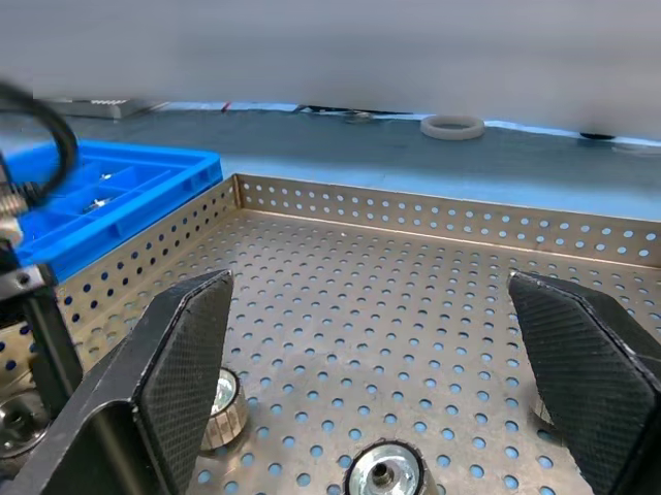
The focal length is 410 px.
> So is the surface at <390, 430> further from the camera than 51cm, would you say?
No
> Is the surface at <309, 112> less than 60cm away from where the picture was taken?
No
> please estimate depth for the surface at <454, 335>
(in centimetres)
Approx. 25.9cm
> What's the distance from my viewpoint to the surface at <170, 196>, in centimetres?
Approx. 35.0cm
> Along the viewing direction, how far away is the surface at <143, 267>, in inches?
Approx. 12.6in
